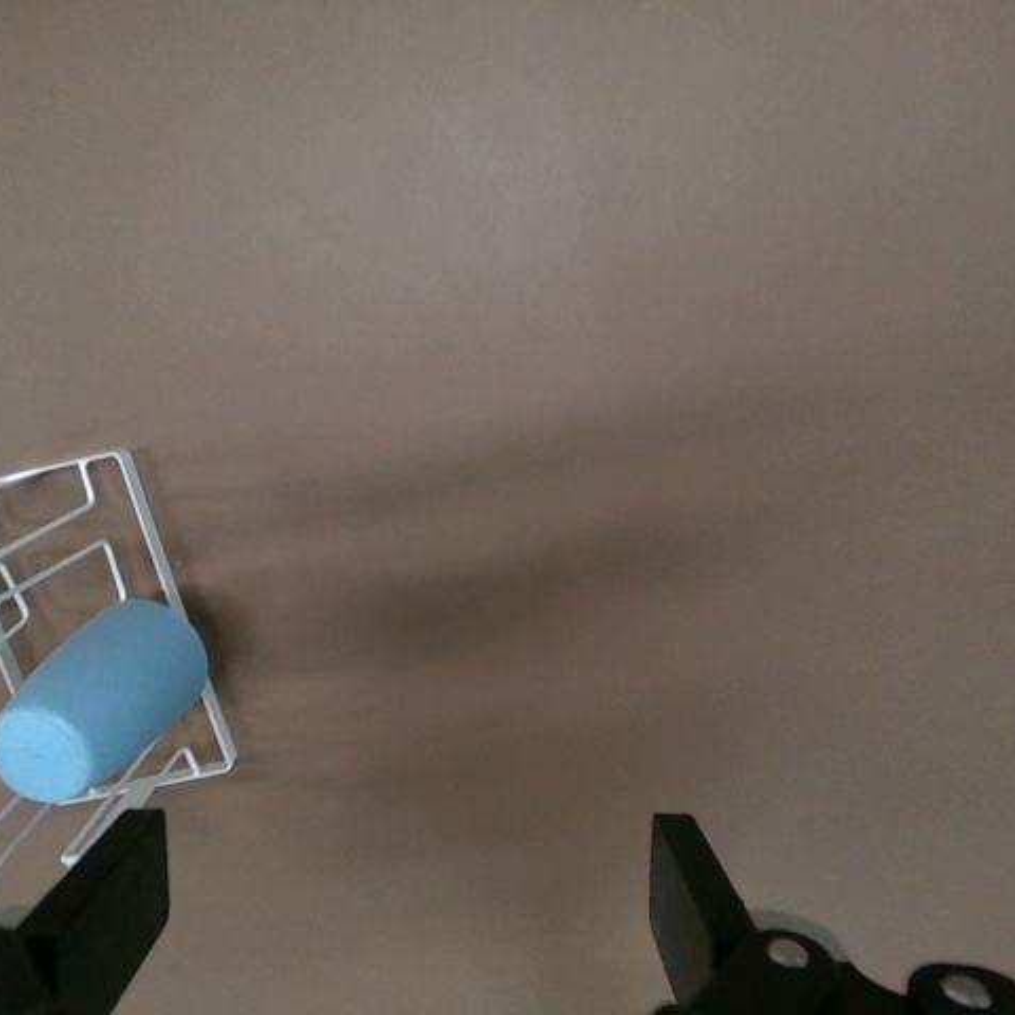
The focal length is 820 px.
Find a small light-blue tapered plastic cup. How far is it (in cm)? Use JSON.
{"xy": [132, 667], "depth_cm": 45.3}
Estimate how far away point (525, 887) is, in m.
0.585
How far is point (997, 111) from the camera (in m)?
0.439
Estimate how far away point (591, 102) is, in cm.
44.8
